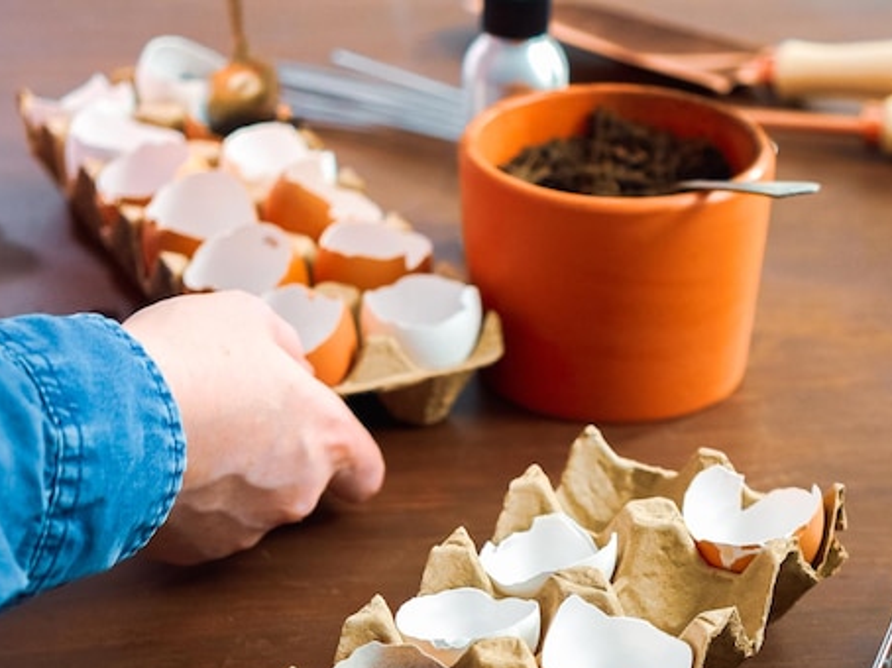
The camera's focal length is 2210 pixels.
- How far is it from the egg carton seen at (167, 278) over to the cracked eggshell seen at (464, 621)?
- 22.0 centimeters
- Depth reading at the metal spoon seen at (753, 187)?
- 74.9 centimeters
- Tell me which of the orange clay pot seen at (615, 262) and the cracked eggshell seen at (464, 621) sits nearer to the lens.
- the cracked eggshell
